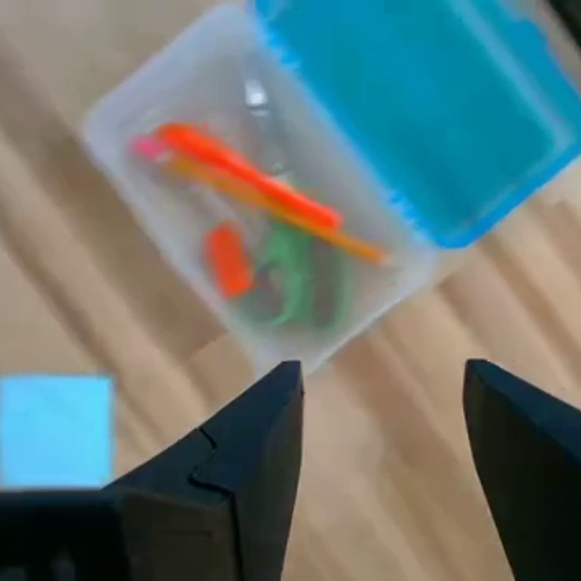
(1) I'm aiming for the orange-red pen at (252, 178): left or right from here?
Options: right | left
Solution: left
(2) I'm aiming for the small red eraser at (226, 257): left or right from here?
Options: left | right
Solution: left
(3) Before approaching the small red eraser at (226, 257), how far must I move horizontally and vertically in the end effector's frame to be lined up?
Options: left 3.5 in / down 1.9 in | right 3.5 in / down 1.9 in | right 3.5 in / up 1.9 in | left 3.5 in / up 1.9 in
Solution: left 3.5 in / down 1.9 in
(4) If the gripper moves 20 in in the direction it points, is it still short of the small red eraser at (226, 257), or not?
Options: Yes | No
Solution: No
